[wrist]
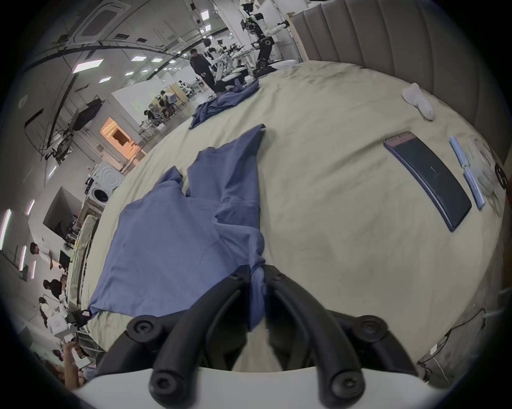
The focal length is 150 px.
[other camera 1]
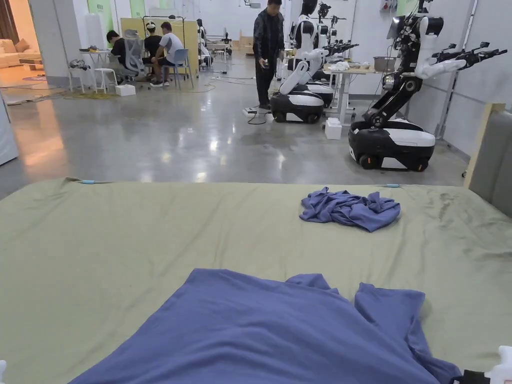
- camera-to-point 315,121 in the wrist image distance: 9.8 inches
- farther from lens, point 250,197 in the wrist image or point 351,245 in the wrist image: Point 250,197 in the wrist image
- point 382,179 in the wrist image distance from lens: 5.7 inches
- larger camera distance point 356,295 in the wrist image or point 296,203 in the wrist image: Point 296,203 in the wrist image
